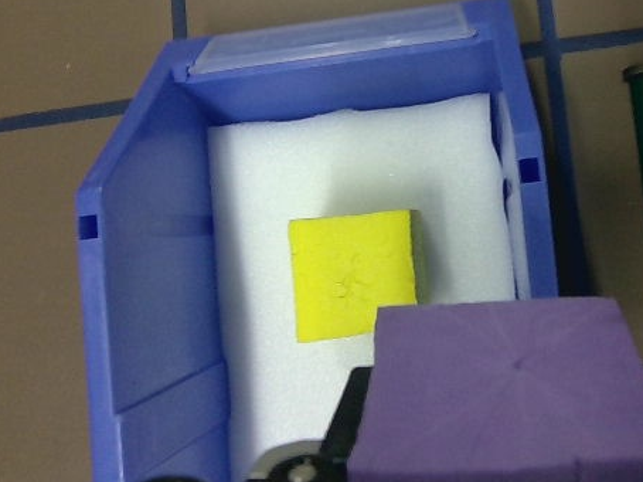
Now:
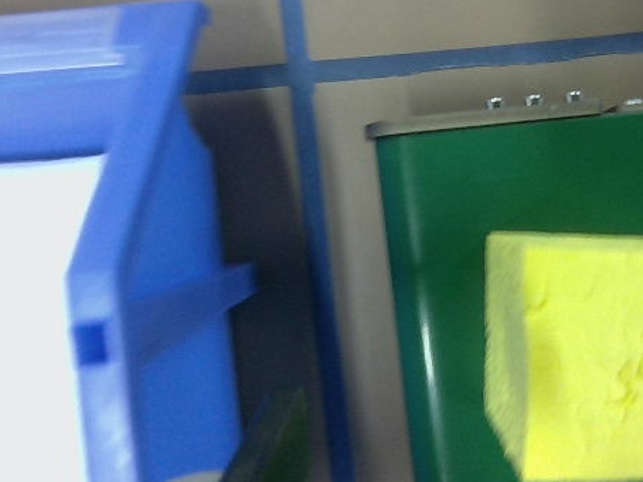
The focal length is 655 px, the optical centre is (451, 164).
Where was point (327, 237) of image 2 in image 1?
[574, 161]
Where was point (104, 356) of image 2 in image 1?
[537, 176]
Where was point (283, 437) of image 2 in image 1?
on the gripper
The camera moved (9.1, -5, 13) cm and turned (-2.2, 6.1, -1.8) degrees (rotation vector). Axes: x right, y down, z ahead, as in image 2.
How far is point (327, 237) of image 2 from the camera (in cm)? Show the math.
Same point in image 1: (574, 161)
Lens distortion: small
Without the rotation = (574, 161) rotated by (2.2, -6.1, 1.8) degrees = (503, 139)
Shift in x = 503 - 327 = 176 px
Pixels from centre = 503 - 451 = 52 px
Depth = (focal length * move right - pixels from centre * move ahead) / shift = (655 * 9.1 - 52 * 13) / 176 = (5960.5 - 676) / 176 = 5284.5 / 176 = 30.0 cm
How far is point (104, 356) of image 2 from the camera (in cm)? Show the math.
Same point in image 1: (537, 176)
Lens distortion: small
Without the rotation = (537, 176) rotated by (2.2, -6.1, 1.8) degrees = (467, 152)
Shift in x = 467 - 104 = 363 px
Pixels from centre = 467 - 451 = 16 px
Depth = (focal length * move right - pixels from centre * move ahead) / shift = (655 * 9.1 - 16 * 13) / 363 = (5960.5 - 208) / 363 = 5752.5 / 363 = 15.8 cm
